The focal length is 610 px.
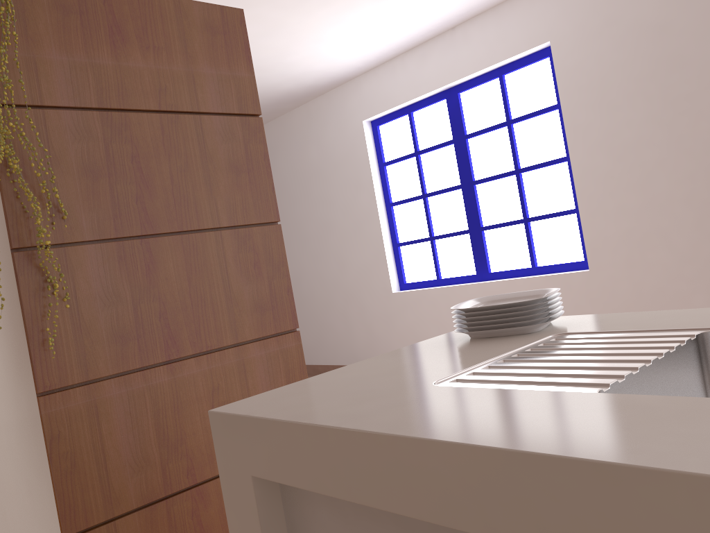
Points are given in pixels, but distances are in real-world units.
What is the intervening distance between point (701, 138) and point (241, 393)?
2.72m

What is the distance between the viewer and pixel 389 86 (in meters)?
4.79

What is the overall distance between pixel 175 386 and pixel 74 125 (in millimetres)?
842

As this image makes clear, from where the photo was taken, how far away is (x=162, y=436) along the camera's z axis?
1.89 metres

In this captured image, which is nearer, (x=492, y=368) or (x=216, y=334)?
(x=492, y=368)

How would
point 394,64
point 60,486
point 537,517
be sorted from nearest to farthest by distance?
point 537,517
point 60,486
point 394,64

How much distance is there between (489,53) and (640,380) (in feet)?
11.9

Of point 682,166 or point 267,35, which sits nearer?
point 682,166

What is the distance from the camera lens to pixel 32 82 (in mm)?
1753

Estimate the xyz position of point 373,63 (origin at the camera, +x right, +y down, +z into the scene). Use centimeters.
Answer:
(14, -157, 475)

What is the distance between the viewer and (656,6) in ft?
10.9

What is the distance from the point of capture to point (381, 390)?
0.98 metres

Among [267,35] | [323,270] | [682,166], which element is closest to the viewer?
[682,166]

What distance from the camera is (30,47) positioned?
5.77 ft

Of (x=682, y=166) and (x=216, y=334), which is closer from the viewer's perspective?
(x=216, y=334)

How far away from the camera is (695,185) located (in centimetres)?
329

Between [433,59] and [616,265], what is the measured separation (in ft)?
6.41

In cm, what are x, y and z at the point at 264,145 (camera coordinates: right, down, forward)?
(-33, -45, 226)

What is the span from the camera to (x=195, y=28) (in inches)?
83.7

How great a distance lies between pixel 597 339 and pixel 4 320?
1654mm

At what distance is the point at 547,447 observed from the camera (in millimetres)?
595

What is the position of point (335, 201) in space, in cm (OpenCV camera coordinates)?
(-17, -57, 542)

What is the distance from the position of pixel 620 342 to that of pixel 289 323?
1384 millimetres
